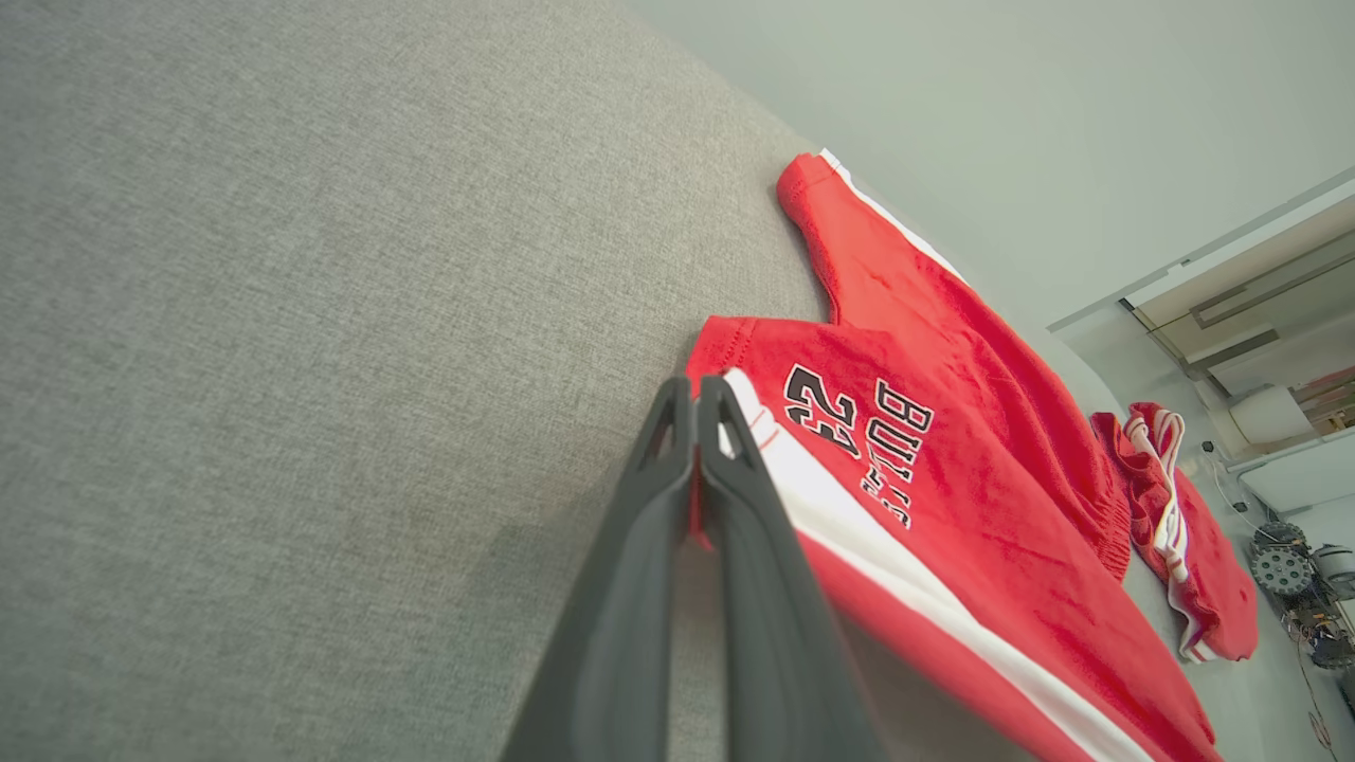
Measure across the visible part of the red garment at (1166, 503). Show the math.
Physical size ≈ 19.3 cm
Edge pixels: (1130, 418), (1235, 660)
Size in the image = √((1235 - 1130)² + (660 - 418)²) = 264 px
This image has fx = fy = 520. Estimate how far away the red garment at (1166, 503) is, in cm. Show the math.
Depth = focal length · physical size / size in the image = 520 · 19.3 / 264 = 38.0 cm
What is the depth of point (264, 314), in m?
0.130
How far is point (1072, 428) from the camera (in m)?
0.298
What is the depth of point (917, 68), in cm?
61.4
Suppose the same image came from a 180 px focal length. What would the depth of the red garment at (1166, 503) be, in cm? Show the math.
Depth = focal length · physical size / size in the image = 180 · 19.3 / 264 = 13.2 cm
